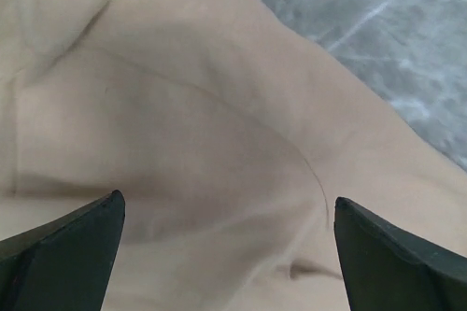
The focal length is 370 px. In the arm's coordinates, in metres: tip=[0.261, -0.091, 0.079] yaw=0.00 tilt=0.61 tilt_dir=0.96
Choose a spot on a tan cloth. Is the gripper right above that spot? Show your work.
Tan cloth: at (114, 62)
Where the gripper would land: (187, 147)
Error right in the picture ≈ -0.034 m
Error up in the picture ≈ 0.049 m
Picture right, in the arm's axes = (cos(yaw), sin(yaw)) = (cos(0.00), sin(0.00)) = (1.000, 0.000)
Picture up, in the arm's axes = (-sin(yaw), cos(yaw)) = (0.000, 1.000)
Move = error right × picture right + error up × picture up = -0.034 × (1.000, 0.000) + 0.049 × (0.000, 1.000) = (-0.034, 0.049) m
Target = tip + move = (0.261, -0.091) + (-0.034, 0.049) = (0.227, -0.042) m
Length of the move = √((-0.034)² + 0.049²) = 0.060 m
Lined up (within 0.02 m)? 0.060 ≥ 0.02, so no
